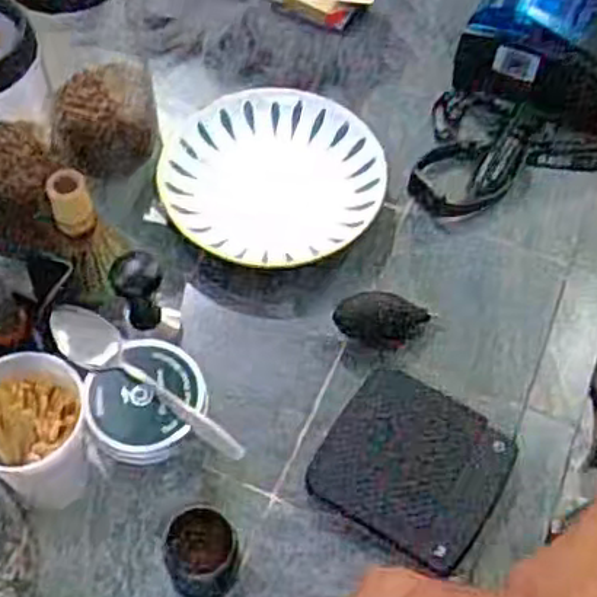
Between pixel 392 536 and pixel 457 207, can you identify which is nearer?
pixel 392 536

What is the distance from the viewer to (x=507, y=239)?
82.0cm

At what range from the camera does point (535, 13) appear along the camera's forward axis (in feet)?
2.83

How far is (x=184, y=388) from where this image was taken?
2.100ft

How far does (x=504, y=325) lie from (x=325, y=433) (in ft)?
0.60

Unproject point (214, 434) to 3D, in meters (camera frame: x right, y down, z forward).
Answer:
(-0.060, 0.095, 0.628)

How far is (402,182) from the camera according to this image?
0.84m

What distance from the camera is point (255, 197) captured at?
82.5cm

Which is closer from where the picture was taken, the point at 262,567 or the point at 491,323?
the point at 262,567

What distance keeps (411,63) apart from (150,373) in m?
0.49

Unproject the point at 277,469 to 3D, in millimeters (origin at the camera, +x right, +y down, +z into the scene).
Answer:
(-17, 131, 695)

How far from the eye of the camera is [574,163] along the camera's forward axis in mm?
871

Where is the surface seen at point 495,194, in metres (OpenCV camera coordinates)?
(0.183, -0.099, 0.850)

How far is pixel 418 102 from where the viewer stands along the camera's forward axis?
0.92 meters

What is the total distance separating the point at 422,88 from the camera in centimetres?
93.5

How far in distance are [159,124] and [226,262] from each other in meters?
0.16

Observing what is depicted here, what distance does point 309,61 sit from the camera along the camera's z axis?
3.002 ft

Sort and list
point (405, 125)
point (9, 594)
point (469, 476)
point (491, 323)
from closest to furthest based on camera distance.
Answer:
1. point (9, 594)
2. point (469, 476)
3. point (491, 323)
4. point (405, 125)

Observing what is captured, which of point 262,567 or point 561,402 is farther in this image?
point 561,402

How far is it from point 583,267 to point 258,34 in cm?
40.5

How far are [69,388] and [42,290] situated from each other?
11.2cm

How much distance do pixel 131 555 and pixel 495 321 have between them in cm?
35.4

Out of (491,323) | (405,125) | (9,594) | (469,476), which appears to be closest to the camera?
(9,594)
